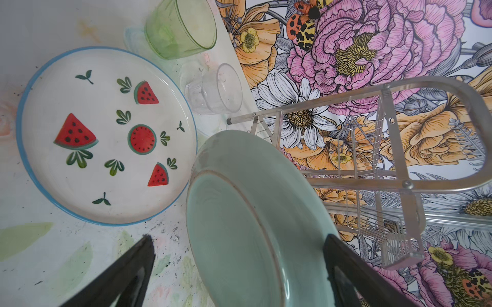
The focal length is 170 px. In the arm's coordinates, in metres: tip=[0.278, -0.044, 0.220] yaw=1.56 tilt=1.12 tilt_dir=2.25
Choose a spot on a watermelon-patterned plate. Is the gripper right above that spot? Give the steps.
Watermelon-patterned plate: at (106, 131)
Spot straight below the gripper: (96, 212)
Error right in the image ≈ 0.005 m
Error up in the image ≈ 0.086 m
Image right, in the arm's axes = (cos(yaw), sin(yaw)) = (cos(1.56), sin(1.56)) = (0.011, 1.000)
Image up, in the arm's axes = (-sin(yaw), cos(yaw)) = (-1.000, 0.011)
Move = error right × image right + error up × image up = 0.005 × (0.011, 1.000) + 0.086 × (-1.000, 0.011) = (-0.086, 0.006) m
Goal = tip + move = (0.278, -0.044) + (-0.086, 0.006) = (0.192, -0.038) m
Length of the move = √((-0.086)² + 0.006²) = 0.086 m
Lined up (within 0.02 m)? 0.086 ≥ 0.02, so no
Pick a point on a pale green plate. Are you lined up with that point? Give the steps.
Pale green plate: at (260, 225)
Spot straight below the gripper: (96, 212)
Error right in the image ≈ 0.026 m
Error up in the image ≈ 0.005 m (as if seen from straight overhead; perspective puts the point's pixel below the landing spot)
Image right, in the arm's axes = (cos(yaw), sin(yaw)) = (cos(1.56), sin(1.56)) = (0.011, 1.000)
Image up, in the arm's axes = (-sin(yaw), cos(yaw)) = (-1.000, 0.011)
Move = error right × image right + error up × image up = 0.026 × (0.011, 1.000) + 0.005 × (-1.000, 0.011) = (-0.005, 0.026) m
Goal = tip + move = (0.278, -0.044) + (-0.005, 0.026) = (0.273, -0.018) m
Length of the move = √((-0.005)² + 0.026²) = 0.026 m
Lined up (within 0.02 m)? 0.026 ≥ 0.02, so no
